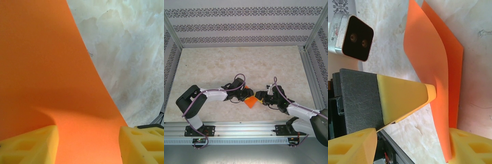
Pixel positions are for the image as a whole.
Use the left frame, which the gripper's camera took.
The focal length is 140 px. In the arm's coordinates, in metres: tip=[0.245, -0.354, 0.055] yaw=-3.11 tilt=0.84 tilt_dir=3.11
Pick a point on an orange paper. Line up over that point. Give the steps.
Orange paper: pixel (32, 61)
Going straight down, the gripper lands at: (71, 119)
Offset right in the image ~ -0.015 m
Offset up in the image ~ 0.047 m
Image right, in the arm's axes = (cos(yaw), sin(yaw)) = (cos(-3.11), sin(-3.11)) = (-1.000, -0.032)
Image up, in the arm's axes = (-sin(yaw), cos(yaw)) = (0.032, -1.000)
Move = offset right * image right + offset up * image up = -0.015 * (-1.000, -0.032) + 0.047 * (0.032, -1.000) = (0.017, -0.047) m
Target = tip + move = (0.245, -0.354) + (0.017, -0.047) = (0.262, -0.401) m
Length of the move = sqrt(0.017**2 + (-0.047)**2) = 0.050 m
Already lined up (within 0.02 m)? 0.050 >= 0.02, so no
